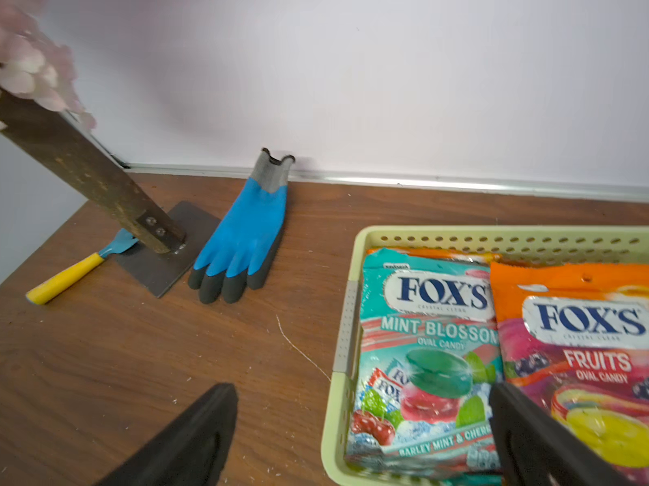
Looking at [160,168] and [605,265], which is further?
[160,168]

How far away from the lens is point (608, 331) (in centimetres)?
18.9

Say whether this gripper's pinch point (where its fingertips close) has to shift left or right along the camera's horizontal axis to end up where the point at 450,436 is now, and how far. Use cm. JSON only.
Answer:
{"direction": "right", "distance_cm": 8.2}

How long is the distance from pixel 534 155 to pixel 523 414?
40.1 cm

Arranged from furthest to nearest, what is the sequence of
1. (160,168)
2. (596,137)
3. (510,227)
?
1. (160,168)
2. (596,137)
3. (510,227)

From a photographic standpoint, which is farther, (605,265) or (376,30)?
(376,30)

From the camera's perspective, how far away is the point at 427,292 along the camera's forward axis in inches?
9.39

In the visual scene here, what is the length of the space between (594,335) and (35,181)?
921mm

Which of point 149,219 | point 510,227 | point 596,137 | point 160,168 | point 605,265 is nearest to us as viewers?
point 605,265

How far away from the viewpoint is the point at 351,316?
255 millimetres

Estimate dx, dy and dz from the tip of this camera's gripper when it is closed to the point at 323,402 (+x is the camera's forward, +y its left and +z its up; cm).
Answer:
(20.0, 0.9, -11.0)

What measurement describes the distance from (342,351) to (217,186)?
47.5 cm

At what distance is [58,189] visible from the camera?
64.9 cm

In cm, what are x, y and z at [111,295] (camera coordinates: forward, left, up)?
(48.1, 34.6, -8.1)

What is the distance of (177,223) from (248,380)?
1.121 ft

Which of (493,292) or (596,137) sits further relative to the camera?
(596,137)

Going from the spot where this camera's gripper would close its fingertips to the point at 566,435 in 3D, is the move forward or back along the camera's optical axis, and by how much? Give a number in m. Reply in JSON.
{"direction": "back", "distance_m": 0.034}

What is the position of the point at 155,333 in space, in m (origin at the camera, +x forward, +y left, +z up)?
(0.411, 0.238, -0.120)

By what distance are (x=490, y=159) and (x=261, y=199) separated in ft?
1.193

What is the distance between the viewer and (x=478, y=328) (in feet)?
0.727

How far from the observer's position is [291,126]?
1.482 feet

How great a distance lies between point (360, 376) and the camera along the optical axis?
0.721 feet

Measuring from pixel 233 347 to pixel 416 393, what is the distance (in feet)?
0.811

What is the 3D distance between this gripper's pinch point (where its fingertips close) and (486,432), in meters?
0.162

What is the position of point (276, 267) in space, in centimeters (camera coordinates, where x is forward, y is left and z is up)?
(42.4, 7.0, -3.6)

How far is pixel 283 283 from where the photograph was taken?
0.403 meters

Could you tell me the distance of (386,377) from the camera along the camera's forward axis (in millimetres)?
211
